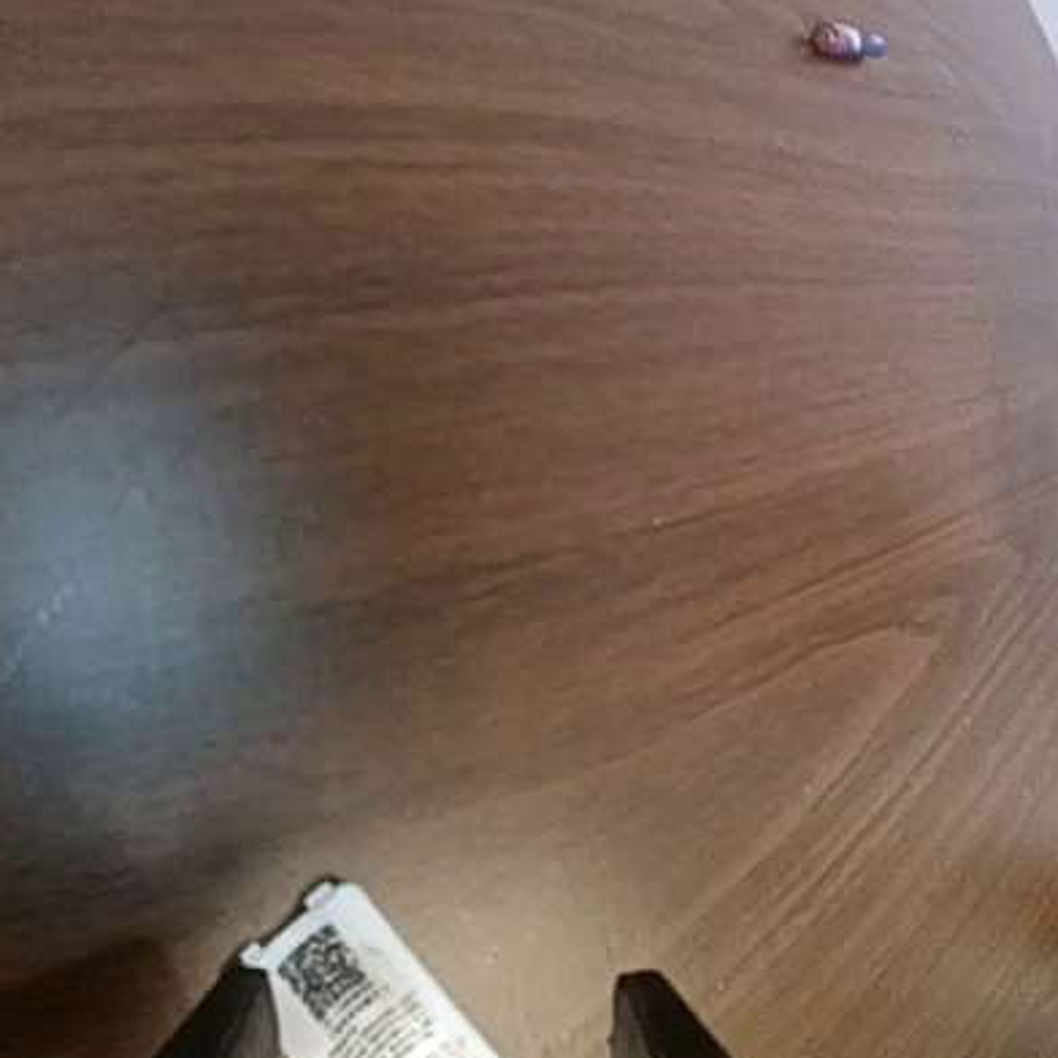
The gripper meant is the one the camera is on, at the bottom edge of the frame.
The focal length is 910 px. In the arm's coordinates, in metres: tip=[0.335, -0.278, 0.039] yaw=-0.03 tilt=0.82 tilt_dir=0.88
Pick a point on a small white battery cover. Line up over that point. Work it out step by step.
Small white battery cover: at (372, 1029)
Going straight down, the gripper lands at: (321, 953)
Offset right in the image: about 0.007 m
Offset up in the image: about -0.013 m
Image right, in the arm's axes = (cos(yaw), sin(yaw)) = (cos(-0.03), sin(-0.03)) = (1.000, -0.030)
Image up, in the arm's axes = (-sin(yaw), cos(yaw)) = (0.030, 1.000)
Move = offset right * image right + offset up * image up = 0.007 * (1.000, -0.030) + (-0.013) * (0.030, 1.000) = (0.007, -0.013) m
Target = tip + move = (0.335, -0.278) + (0.007, -0.013) = (0.342, -0.291) m
Distance to move = sqrt(0.007^2 + (-0.013)^2) = 0.015 m
Lined up to begin with (within 0.02 m)? 0.015 < 0.02, so yes
